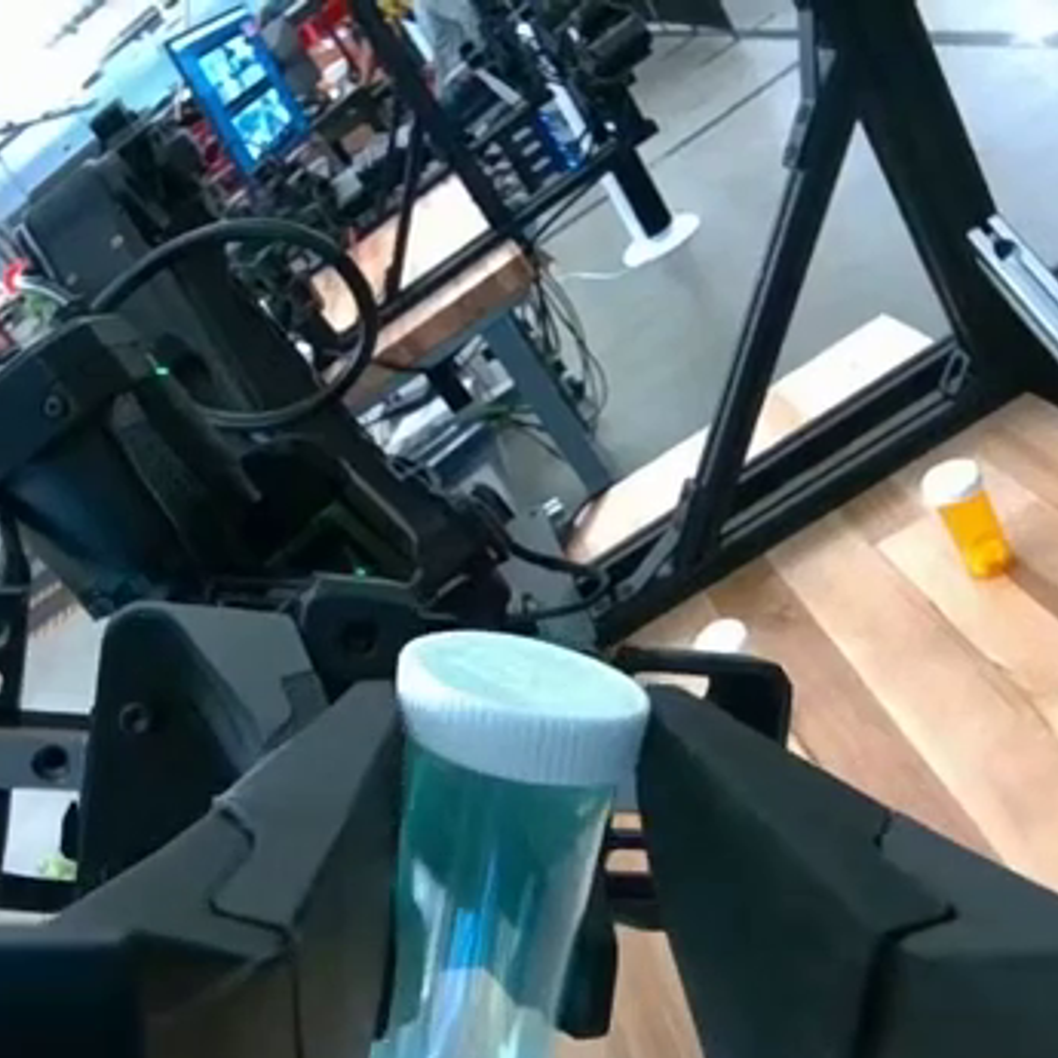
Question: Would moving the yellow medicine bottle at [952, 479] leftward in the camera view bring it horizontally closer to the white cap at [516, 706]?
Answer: Yes.

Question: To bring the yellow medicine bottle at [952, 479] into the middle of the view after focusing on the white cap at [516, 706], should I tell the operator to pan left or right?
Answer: Right.

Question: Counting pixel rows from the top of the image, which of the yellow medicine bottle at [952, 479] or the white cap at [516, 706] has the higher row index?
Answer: The white cap.

